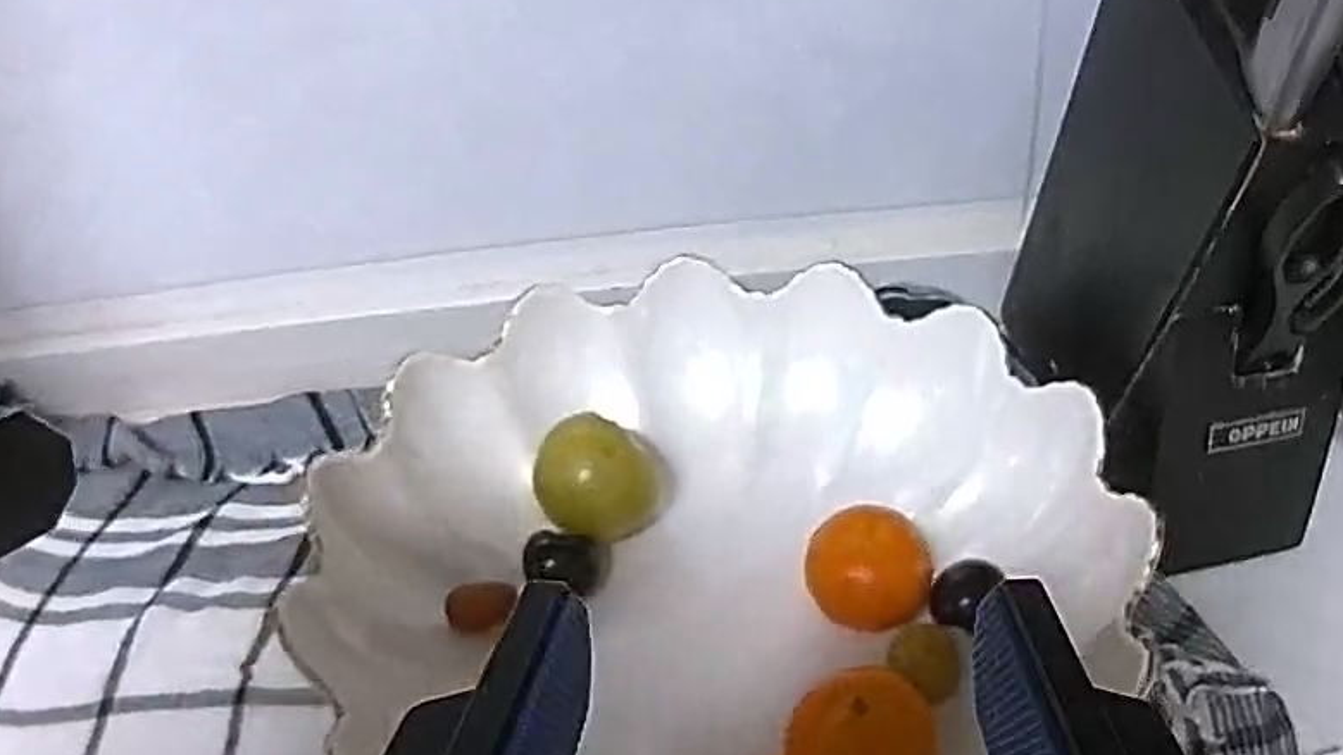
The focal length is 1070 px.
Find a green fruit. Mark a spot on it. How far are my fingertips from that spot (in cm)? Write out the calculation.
Where the fingertips would meet: pixel (790, 614), depth: about 12.9 cm
Green fruit: pixel (597, 485), depth: about 37.9 cm
Ahead = object depth - fingertip depth = 37.9 - 12.9 = 25.0 cm
Right of the fingertips: about -6.8 cm
Down from the fingertips: about 2.3 cm
Total distance = sqrt(ahead^2 + right^2 + down^2) = sqrt(25.0^2 + (-6.8)^2 + 2.3^2) = 26.0 cm
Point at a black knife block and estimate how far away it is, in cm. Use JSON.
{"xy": [1133, 290], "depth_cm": 35.0}
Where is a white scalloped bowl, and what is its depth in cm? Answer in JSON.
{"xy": [788, 407], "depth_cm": 43.5}
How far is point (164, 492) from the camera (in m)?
0.427
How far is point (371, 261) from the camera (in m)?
0.472
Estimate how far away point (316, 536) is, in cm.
33.0
